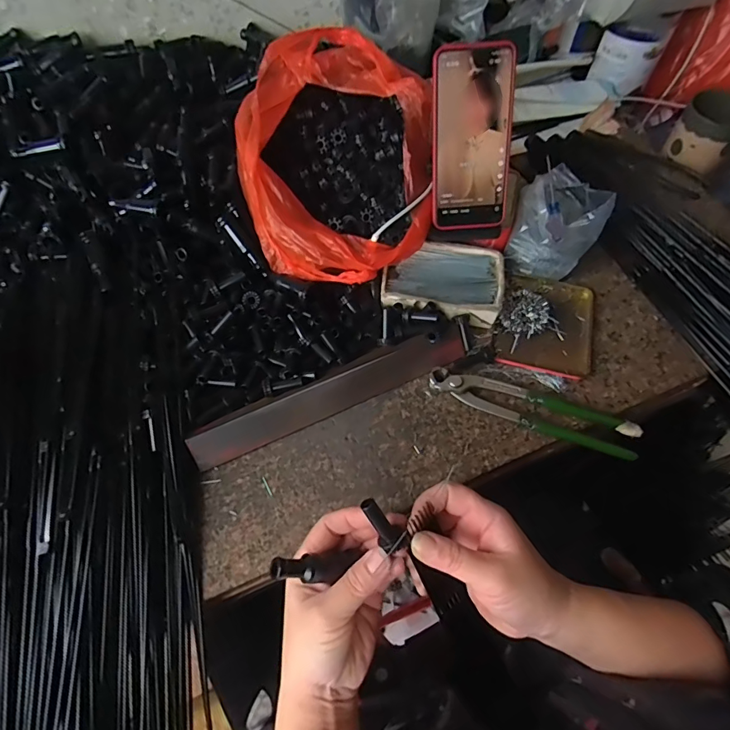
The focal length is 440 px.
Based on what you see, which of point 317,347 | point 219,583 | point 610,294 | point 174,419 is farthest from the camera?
point 610,294

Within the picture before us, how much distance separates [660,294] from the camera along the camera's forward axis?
489 millimetres

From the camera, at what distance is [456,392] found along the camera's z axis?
0.43 metres

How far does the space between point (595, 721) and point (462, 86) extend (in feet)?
1.64

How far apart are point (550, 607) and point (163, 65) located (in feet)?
2.34

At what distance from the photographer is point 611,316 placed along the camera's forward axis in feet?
1.59

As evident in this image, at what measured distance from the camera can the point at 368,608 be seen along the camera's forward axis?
311mm

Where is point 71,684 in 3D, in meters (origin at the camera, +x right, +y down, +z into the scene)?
(-0.208, 0.227, 0.310)

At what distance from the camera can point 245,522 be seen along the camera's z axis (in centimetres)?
39.0

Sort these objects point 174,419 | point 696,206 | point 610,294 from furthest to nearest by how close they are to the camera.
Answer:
point 696,206, point 610,294, point 174,419

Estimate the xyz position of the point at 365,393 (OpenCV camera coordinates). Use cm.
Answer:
(0.1, 2.9, 44.5)

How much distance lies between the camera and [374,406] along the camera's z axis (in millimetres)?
441

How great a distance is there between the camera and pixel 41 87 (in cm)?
53.0

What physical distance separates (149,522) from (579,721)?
343mm

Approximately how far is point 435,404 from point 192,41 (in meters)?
0.58

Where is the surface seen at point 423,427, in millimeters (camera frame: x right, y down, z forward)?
(57, 62, 429)

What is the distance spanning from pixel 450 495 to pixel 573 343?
261 mm

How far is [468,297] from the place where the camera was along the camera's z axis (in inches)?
18.78

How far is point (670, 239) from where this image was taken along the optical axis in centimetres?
49.6

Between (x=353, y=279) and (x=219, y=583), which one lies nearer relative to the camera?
(x=219, y=583)

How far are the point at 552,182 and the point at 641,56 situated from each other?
336mm

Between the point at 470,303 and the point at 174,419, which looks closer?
the point at 174,419

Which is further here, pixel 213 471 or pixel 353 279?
pixel 353 279
